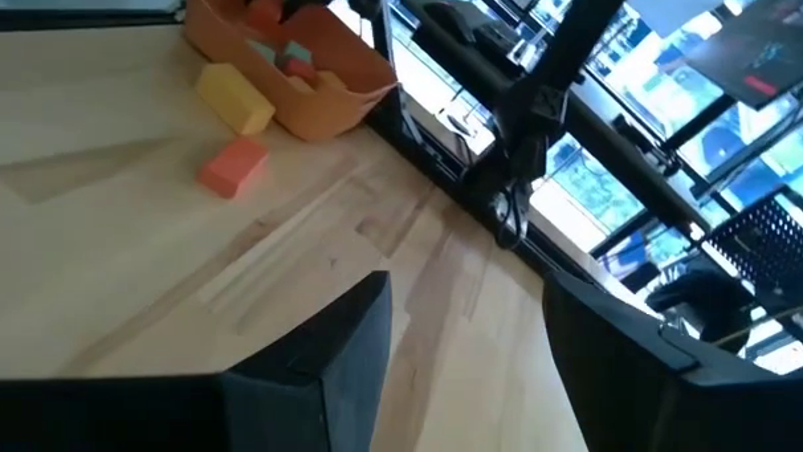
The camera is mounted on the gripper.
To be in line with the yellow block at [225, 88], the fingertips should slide 18.8 centimeters to the left.
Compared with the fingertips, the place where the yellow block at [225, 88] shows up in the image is higher.
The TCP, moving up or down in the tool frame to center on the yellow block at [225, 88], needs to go 2.8 centimeters up.
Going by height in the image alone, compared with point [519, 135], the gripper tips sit lower.
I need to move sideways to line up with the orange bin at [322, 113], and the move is 11.7 centimeters to the left.
